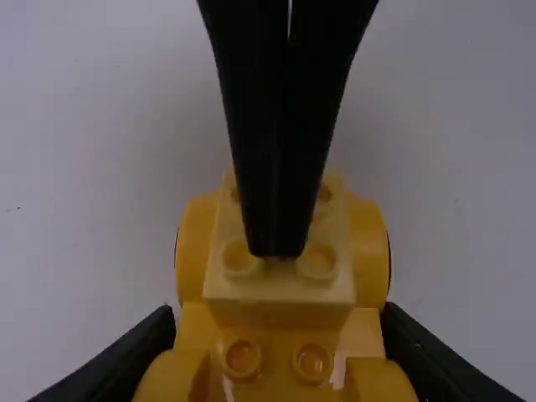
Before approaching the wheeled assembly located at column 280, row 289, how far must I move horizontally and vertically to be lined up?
The horizontal and vertical correction to target the wheeled assembly located at column 280, row 289 is 0.1 cm to the right and 2.8 cm up.
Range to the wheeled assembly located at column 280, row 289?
In camera coordinates, the wheeled assembly located at column 280, row 289 has a depth of 6.6 cm.
